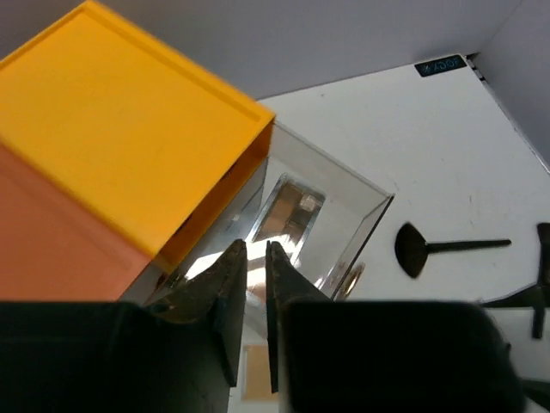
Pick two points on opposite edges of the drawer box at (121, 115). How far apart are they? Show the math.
True size ≈ 23.5 cm
Opposite edges: (28, 42), (229, 200)
Apparent size = √((229 - 28)² + (200 - 42)²) = 256 px
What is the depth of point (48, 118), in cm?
28.2
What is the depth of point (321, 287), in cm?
47.9
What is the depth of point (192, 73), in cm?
30.4
